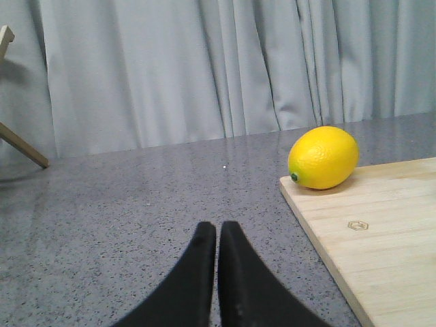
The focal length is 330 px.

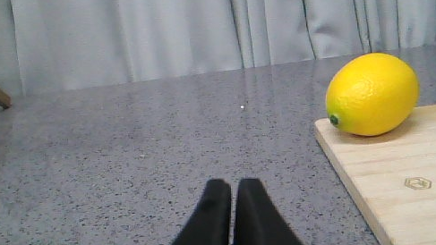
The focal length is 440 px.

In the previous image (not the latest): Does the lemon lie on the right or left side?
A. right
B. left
A

